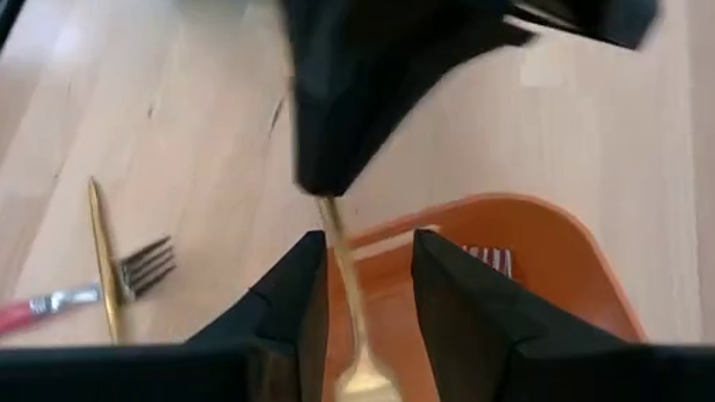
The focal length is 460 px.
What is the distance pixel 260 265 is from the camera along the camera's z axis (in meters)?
0.263

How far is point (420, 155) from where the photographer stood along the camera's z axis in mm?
276

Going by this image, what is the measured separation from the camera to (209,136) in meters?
0.289

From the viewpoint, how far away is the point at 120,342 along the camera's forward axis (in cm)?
25.3

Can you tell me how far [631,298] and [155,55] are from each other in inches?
12.83

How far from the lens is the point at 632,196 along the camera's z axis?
261 mm

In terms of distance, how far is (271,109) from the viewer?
0.958 feet

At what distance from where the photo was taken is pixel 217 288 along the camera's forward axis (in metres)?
0.260

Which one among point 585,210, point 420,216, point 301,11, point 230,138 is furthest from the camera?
point 230,138

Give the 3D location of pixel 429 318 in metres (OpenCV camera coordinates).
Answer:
(0.014, 0.023, 0.093)

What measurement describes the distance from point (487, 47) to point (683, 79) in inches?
8.37

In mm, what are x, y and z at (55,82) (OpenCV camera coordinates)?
(-217, -85, 311)

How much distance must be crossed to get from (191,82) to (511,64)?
0.208m

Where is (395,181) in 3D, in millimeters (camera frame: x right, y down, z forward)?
(22, -12, 272)

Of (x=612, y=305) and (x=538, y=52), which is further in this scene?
(x=538, y=52)

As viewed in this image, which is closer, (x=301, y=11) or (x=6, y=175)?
(x=301, y=11)

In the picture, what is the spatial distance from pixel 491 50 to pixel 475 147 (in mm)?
144

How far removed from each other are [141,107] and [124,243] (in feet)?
0.306

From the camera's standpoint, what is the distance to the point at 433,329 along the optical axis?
91mm

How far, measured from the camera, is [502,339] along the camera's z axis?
64 mm

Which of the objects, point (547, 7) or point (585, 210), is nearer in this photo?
point (547, 7)

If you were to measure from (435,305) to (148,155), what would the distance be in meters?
0.254

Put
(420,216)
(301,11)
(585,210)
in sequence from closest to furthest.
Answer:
(301,11) < (420,216) < (585,210)
